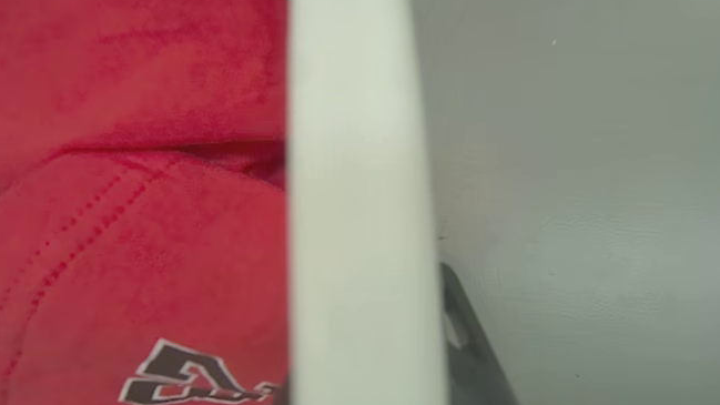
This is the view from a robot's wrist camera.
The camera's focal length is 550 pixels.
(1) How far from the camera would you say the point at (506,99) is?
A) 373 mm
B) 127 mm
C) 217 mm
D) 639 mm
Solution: A
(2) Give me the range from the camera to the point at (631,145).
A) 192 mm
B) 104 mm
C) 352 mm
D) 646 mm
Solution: C
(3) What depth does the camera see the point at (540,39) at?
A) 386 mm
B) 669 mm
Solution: A
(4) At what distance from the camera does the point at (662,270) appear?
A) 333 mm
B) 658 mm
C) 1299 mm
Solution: A
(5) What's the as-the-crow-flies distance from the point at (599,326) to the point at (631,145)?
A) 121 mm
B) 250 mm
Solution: A
